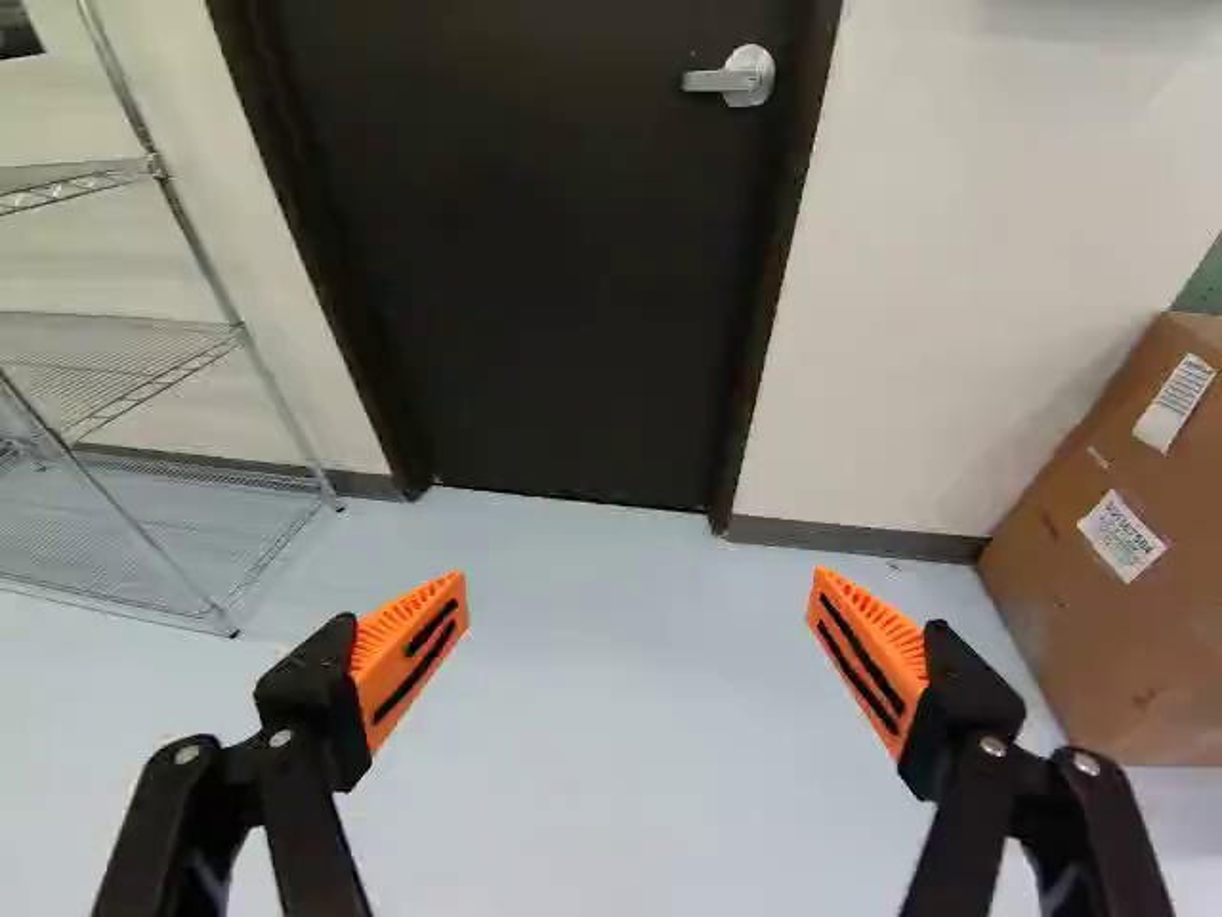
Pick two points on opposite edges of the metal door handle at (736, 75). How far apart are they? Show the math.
True size: about 14.0 cm
Opposite edges: (684, 75), (774, 75)
Size in pixels = 774 - 684 = 90 px
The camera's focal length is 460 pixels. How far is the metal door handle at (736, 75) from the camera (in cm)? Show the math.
Depth = focal length * true size / size in pixels = 460 * 14.0 / 90 = 71.6 cm
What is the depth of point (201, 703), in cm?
91.5
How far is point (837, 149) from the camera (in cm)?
72.8
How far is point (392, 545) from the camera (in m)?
1.24
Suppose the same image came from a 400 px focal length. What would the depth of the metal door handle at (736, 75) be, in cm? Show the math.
Depth = focal length * true size / size in pixels = 400 * 14.0 / 90 = 62.2 cm
